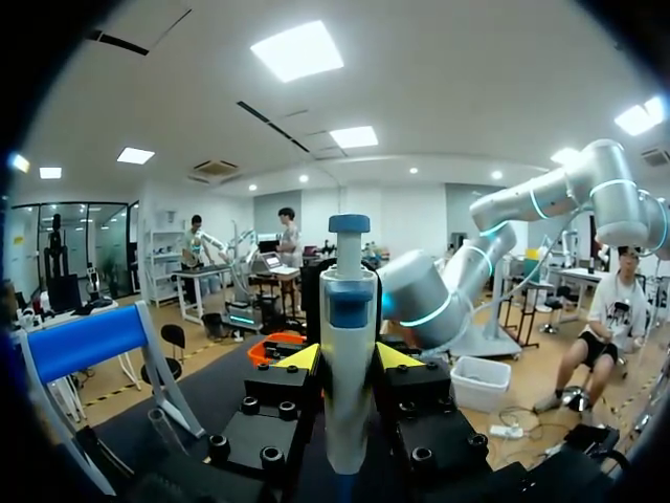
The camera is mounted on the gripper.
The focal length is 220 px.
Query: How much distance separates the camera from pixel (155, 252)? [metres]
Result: 3.20 m.
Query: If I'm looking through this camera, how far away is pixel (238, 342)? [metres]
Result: Maybe 2.24 m.
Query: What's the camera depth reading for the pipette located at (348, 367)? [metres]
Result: Approximately 0.10 m.
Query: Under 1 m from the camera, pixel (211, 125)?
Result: No.
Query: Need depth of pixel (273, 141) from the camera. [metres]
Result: That's 2.83 m.
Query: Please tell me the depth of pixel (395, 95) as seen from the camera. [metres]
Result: 1.79 m, roughly.
